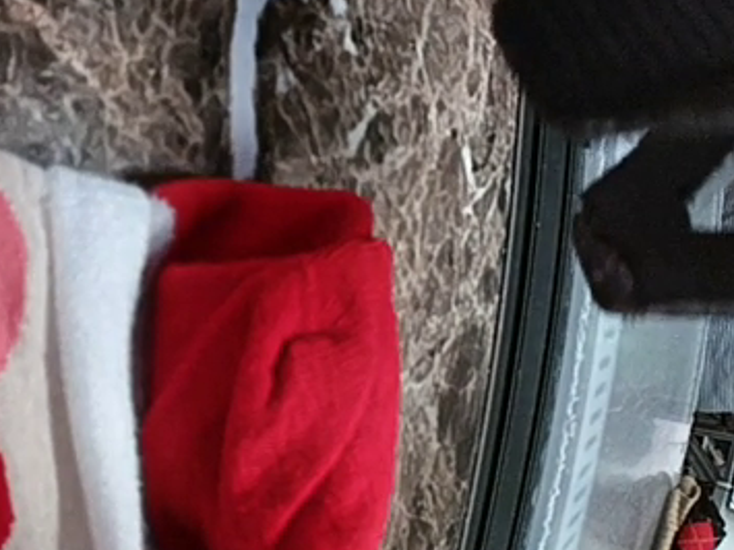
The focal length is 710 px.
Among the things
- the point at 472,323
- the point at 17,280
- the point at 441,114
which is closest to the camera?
the point at 17,280

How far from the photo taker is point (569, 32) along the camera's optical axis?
0.06 metres

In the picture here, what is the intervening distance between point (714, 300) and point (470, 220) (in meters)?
0.08

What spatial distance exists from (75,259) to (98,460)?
22 millimetres

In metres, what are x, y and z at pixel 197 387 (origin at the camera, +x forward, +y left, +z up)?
(0.076, 0.019, -0.013)

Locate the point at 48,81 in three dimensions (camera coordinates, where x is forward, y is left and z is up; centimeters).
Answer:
(7.0, 3.4, 2.1)

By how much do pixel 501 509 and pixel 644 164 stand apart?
0.483 ft

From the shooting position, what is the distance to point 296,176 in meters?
0.11

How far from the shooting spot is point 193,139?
0.09 metres

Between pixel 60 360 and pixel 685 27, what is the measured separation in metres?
0.07

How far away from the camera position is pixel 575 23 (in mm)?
54

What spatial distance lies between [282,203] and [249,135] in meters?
0.01

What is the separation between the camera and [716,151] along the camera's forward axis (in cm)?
8.5

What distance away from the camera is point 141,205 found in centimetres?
7.8

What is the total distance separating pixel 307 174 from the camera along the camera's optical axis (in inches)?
4.31

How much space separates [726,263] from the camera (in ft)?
0.26

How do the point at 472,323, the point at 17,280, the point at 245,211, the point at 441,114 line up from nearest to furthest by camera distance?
1. the point at 17,280
2. the point at 245,211
3. the point at 441,114
4. the point at 472,323

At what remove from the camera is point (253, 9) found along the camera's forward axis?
94 mm

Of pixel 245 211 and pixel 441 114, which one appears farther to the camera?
pixel 441 114

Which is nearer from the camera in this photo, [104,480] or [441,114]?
[104,480]

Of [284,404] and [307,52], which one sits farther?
[307,52]

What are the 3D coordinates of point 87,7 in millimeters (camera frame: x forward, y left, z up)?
(72, 31, 30)

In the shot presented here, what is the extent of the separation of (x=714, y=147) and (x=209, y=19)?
0.226 feet
